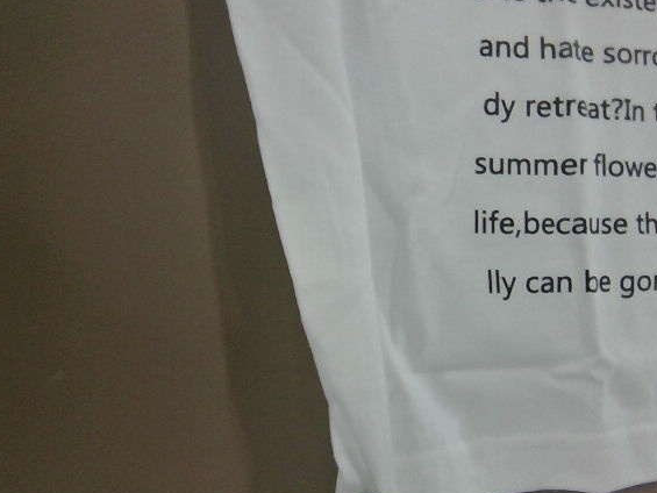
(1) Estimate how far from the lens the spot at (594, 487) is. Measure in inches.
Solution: Looks like 8.2 in.
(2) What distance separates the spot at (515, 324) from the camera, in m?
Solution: Close to 0.204 m.
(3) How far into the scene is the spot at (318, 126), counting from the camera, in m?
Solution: Estimated at 0.183 m.
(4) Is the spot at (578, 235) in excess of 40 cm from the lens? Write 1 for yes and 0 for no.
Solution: 0
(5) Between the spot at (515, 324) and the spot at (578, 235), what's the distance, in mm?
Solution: Best guess: 44 mm.
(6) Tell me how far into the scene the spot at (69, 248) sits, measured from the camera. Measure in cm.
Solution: Estimated at 18.7 cm.
